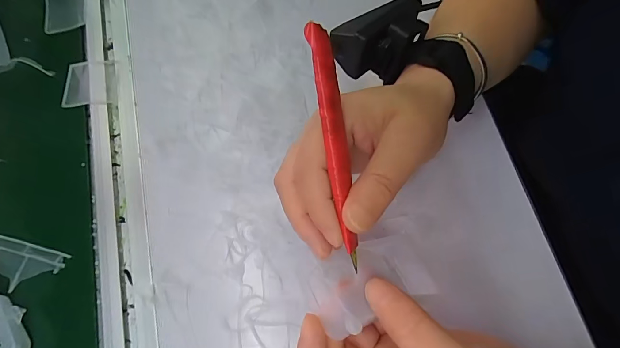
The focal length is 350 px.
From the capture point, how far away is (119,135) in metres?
0.311

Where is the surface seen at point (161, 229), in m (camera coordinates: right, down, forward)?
(-0.117, 0.044, 0.276)

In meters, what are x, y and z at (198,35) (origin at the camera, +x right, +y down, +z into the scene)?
(-0.105, -0.132, 0.333)

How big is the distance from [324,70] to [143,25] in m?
0.273

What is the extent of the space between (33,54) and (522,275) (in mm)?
473

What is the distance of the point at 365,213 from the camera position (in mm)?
160

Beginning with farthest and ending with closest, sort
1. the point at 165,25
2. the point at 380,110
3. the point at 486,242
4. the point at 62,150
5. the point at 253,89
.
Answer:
the point at 62,150, the point at 165,25, the point at 253,89, the point at 486,242, the point at 380,110

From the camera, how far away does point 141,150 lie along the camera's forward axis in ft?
0.983

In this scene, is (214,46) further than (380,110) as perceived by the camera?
Yes

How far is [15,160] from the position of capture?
38.4cm

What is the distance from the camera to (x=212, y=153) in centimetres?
29.2

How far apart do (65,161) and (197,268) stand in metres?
0.253

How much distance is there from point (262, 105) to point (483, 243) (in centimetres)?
21.0

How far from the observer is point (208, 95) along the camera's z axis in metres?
0.310

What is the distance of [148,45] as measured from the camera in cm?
33.4

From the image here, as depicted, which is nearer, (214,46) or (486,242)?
(486,242)

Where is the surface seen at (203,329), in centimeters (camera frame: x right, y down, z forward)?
(-7.7, 11.2, 25.4)

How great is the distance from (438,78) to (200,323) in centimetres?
23.3

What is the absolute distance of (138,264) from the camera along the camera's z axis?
27.1 cm

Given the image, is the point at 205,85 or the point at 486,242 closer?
the point at 486,242

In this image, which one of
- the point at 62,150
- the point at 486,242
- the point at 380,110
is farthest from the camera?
the point at 62,150

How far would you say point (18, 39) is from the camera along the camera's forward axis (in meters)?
0.347

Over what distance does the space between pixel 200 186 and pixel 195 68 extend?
0.113m
